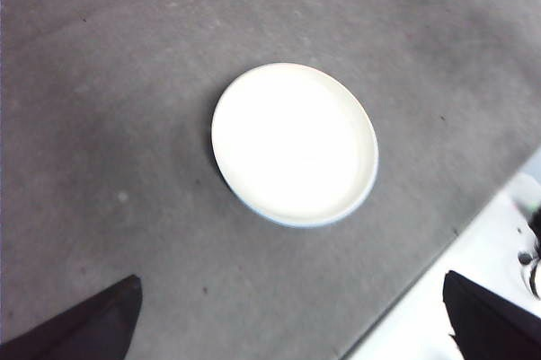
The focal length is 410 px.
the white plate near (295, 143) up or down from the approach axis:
Down.
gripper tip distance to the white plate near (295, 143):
391 millimetres.
